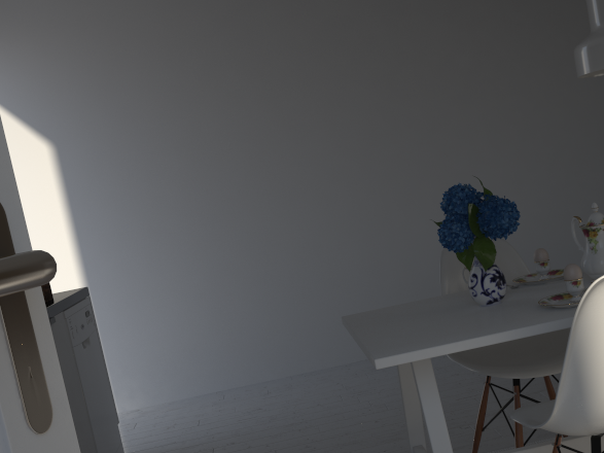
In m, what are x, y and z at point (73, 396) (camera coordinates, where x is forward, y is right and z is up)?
(3.67, -0.92, -0.68)

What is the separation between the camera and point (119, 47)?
5.43m

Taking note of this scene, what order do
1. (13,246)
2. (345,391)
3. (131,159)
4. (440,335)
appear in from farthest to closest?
(131,159)
(345,391)
(440,335)
(13,246)

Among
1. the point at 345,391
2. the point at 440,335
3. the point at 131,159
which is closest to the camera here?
the point at 440,335

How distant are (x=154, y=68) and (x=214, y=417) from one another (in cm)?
206

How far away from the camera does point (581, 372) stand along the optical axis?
1948 millimetres

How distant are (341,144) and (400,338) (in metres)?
3.25

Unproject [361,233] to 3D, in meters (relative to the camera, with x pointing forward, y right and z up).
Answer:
(5.53, 0.36, -0.04)

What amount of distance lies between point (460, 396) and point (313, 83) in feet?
7.17

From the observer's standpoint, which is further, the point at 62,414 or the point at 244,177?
the point at 244,177

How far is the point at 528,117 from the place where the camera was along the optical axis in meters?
5.57

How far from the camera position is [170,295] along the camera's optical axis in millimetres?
5479

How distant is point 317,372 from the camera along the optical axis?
548 centimetres

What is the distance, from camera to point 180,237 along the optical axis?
5.48m

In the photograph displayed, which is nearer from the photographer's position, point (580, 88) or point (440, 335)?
point (440, 335)

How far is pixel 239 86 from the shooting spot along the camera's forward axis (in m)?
5.47

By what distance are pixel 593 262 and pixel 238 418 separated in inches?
102

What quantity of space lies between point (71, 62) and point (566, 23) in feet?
9.67

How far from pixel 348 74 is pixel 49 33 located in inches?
68.3

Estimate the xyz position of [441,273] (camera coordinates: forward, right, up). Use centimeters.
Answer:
(314, 49, -16)

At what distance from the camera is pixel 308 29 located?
5.48 meters

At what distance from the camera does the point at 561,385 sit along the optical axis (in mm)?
1959

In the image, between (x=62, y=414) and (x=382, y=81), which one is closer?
(x=62, y=414)
